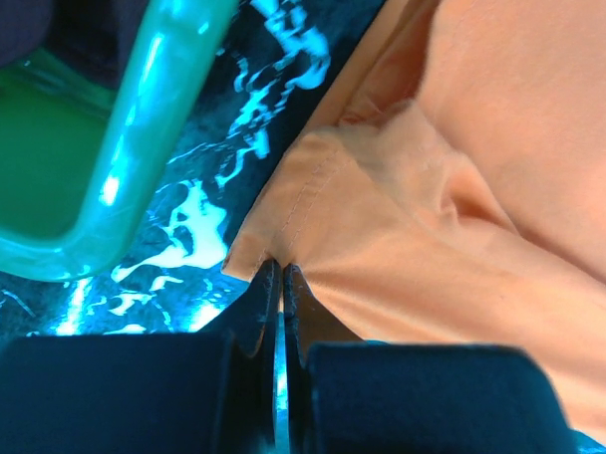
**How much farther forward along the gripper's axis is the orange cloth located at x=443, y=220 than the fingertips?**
0.4 inches.

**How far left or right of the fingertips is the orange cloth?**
Right: 2.3 inches.

